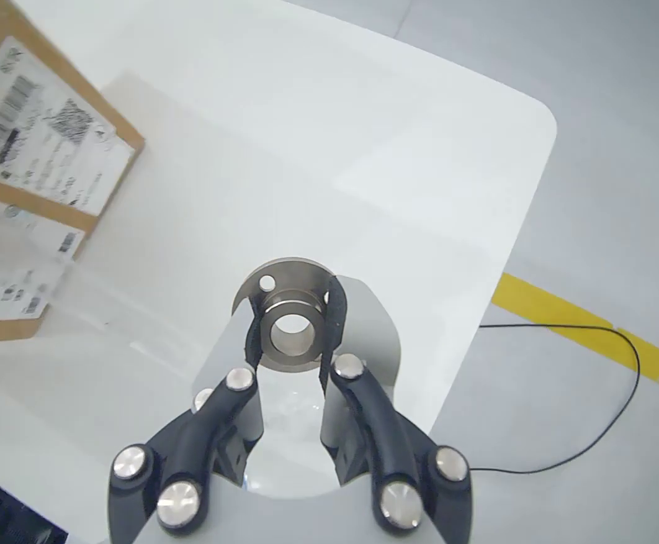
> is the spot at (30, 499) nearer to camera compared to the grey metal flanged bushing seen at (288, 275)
No.
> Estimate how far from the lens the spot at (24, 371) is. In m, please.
The depth is 0.259 m.
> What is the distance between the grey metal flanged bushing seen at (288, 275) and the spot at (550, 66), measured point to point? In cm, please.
About 132.0 cm.
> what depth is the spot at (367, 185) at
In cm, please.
It's roughly 29.2 cm from the lens.
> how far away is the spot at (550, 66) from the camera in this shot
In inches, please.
That's 38.9 in.
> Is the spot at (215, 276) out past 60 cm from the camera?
No.
